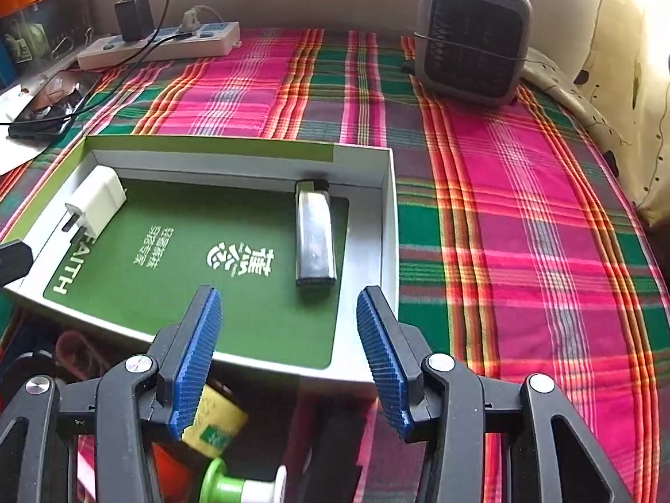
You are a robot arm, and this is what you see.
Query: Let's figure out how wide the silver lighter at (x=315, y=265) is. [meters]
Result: 0.021 meters.
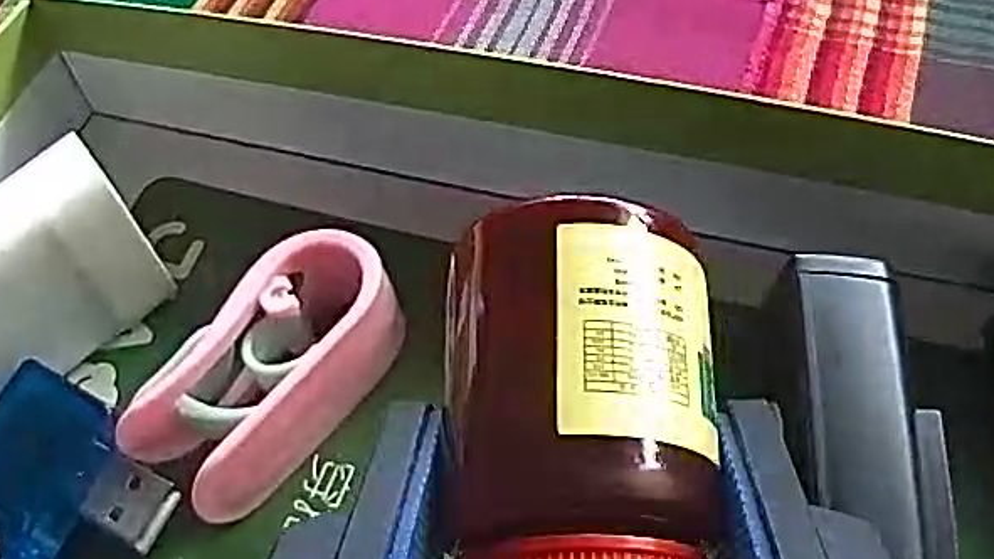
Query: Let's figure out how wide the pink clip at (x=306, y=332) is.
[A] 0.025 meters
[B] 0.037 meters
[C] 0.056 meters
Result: A
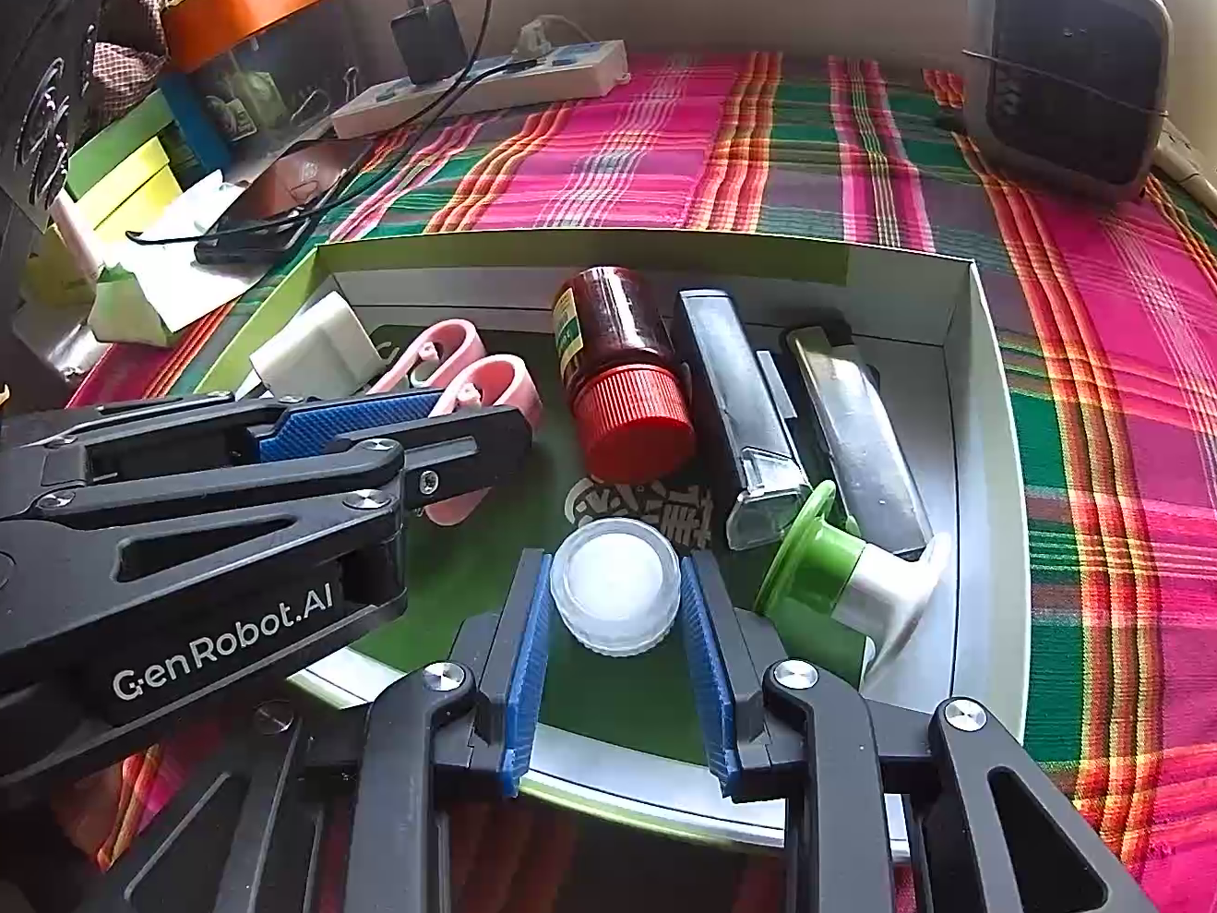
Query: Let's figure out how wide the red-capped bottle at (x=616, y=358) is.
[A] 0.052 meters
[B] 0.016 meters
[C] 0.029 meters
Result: C
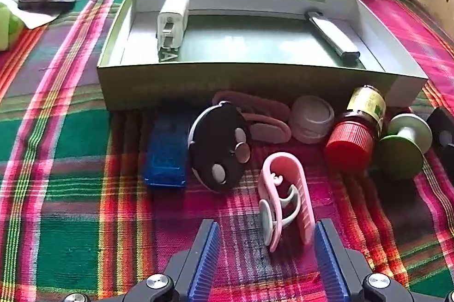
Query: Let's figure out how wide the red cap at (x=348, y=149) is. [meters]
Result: 0.025 meters.
